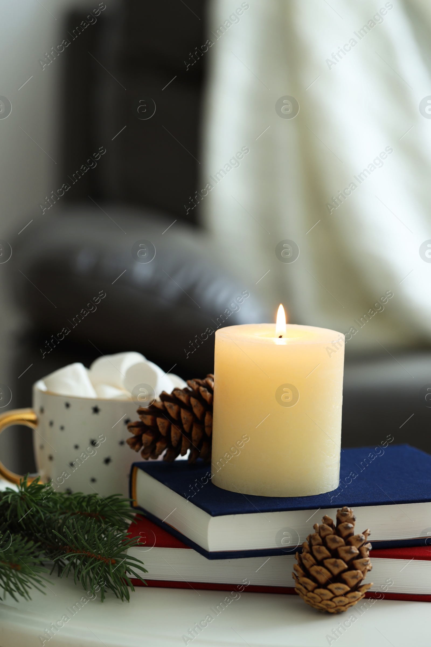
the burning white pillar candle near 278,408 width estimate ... 7 centimeters
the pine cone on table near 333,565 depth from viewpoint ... 50 centimeters
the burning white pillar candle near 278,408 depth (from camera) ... 53 centimeters
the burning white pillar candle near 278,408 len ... 11 centimeters
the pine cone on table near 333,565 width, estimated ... 4 centimeters
